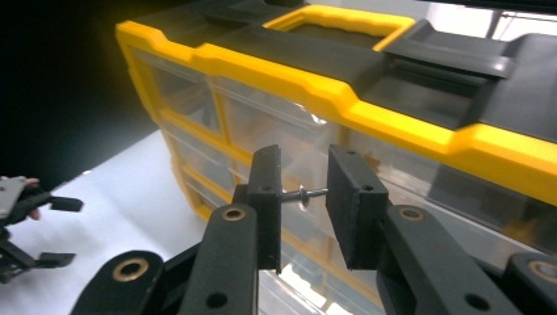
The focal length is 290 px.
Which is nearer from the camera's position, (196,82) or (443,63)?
(443,63)

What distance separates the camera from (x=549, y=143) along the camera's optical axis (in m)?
0.117

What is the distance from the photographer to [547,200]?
0.370 ft

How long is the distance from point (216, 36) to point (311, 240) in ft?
0.706

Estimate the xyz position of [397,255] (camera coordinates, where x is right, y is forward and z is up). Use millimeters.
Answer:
(27, 64, -22)

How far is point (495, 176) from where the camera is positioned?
121 millimetres

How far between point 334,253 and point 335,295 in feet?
0.269

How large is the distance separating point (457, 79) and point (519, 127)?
0.062 m

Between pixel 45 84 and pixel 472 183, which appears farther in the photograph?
pixel 45 84

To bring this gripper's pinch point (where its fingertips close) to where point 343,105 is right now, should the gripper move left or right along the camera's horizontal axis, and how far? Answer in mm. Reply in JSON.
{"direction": "right", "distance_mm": 27}

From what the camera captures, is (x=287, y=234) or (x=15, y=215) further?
(x=15, y=215)

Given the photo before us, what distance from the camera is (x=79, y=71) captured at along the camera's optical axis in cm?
53.0

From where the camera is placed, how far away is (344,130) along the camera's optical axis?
0.558 ft

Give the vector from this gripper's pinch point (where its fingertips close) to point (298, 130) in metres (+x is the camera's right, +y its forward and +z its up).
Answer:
(0.006, 0.089, 0.025)

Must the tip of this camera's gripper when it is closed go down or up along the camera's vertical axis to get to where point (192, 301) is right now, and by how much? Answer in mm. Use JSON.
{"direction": "down", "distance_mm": 17}

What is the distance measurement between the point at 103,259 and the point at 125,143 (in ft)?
0.979

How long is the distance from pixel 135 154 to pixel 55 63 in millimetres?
217

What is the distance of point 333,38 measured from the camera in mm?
256

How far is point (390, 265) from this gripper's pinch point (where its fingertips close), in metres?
0.050

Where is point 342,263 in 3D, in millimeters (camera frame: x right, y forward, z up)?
(61, 269, -100)

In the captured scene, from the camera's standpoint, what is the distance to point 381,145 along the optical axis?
0.156 meters

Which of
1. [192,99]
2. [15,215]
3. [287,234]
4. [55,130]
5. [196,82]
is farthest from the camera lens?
[55,130]

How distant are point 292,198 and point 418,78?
0.139m

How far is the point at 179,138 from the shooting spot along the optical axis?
0.337 m

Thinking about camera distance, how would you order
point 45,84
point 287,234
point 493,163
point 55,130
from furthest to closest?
point 55,130 → point 45,84 → point 287,234 → point 493,163

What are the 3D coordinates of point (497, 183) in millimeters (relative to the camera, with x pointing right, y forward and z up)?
(95, 123, -11)

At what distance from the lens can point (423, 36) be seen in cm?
22.4
